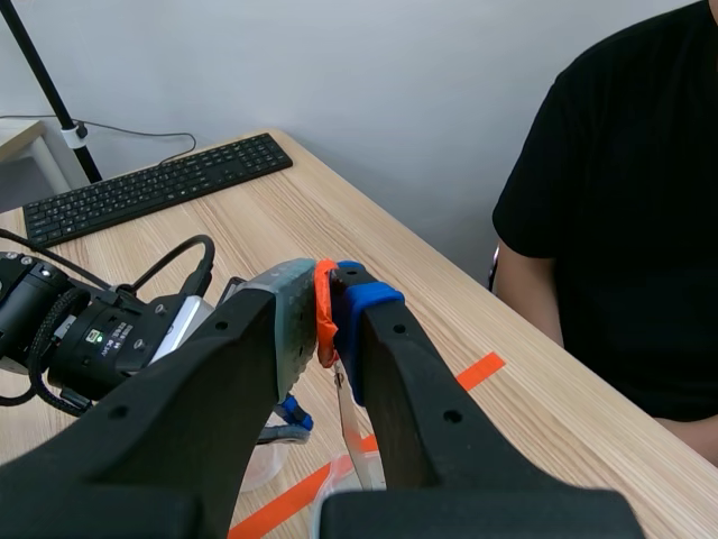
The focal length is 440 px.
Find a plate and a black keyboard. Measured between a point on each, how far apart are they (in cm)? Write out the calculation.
Plate: at (340, 480), depth ≈ 38.5 cm
Black keyboard: at (156, 185), depth ≈ 71.8 cm
Difference across the image ≈ 45.5 cm
Depth difference = 71.8 − 38.5 = 33.3 cm
Total distance = √(difference across the image² + depth difference²) = √(45.5² + 33.3²) = 56.4 cm
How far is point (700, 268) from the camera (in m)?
0.48
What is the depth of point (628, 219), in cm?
49.6
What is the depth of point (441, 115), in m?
0.83
